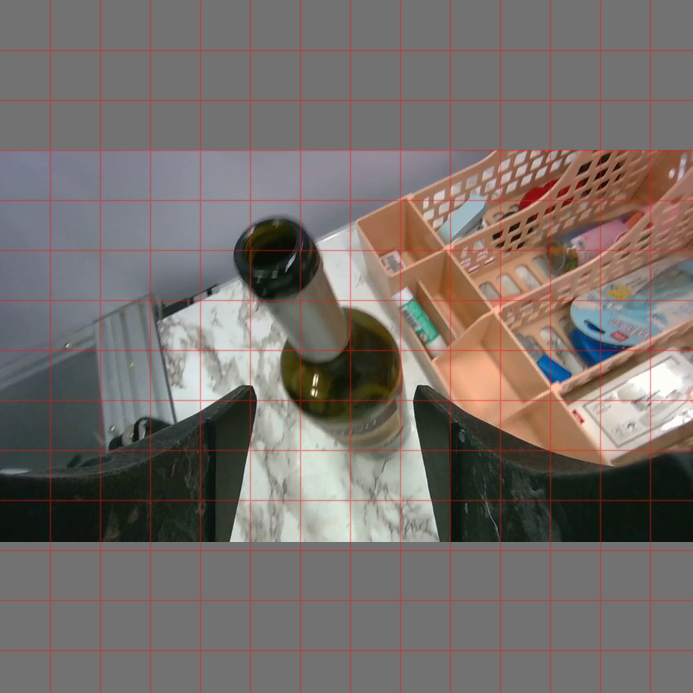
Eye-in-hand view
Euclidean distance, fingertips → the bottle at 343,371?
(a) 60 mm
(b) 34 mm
b
